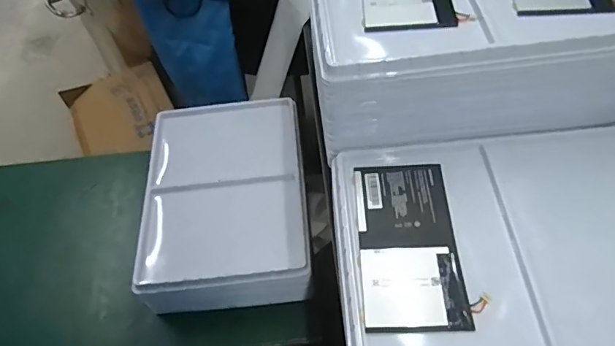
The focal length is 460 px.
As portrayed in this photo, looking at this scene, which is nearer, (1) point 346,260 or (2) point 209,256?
(1) point 346,260

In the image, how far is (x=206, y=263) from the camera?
700mm

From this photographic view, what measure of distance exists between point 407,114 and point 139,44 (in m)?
1.332

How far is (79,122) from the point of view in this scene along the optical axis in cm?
138.1

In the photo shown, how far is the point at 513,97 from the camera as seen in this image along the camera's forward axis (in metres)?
0.469

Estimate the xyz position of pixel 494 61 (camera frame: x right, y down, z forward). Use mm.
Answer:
(176, -105, 433)

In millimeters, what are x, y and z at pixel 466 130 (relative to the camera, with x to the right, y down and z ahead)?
(174, -47, 503)

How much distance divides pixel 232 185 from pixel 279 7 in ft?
1.007

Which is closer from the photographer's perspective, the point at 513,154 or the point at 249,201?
the point at 513,154

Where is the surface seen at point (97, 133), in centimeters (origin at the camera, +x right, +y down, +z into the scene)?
(-62.3, -11.6, 136.5)

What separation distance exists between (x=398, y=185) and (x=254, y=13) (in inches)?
27.02

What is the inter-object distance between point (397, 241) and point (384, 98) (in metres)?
0.143

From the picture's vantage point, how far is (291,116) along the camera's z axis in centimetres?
80.2

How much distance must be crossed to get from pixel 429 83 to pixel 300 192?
298mm

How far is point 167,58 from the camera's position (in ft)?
3.508

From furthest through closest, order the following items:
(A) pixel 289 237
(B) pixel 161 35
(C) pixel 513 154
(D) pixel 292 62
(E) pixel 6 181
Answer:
1. (B) pixel 161 35
2. (E) pixel 6 181
3. (D) pixel 292 62
4. (A) pixel 289 237
5. (C) pixel 513 154

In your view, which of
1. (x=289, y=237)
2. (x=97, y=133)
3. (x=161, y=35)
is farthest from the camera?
(x=97, y=133)

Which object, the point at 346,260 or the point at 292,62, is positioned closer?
the point at 346,260

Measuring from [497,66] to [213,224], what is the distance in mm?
461

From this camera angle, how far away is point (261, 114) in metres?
0.803

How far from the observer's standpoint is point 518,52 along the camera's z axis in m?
0.424

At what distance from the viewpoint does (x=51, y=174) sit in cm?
88.2

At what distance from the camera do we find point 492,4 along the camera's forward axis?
1.545 feet
